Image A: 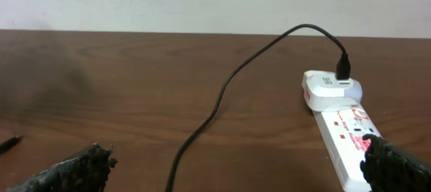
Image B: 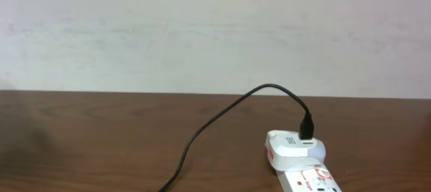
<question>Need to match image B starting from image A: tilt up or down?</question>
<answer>Up.</answer>
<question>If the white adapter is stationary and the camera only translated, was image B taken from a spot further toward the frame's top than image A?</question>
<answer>Yes.</answer>
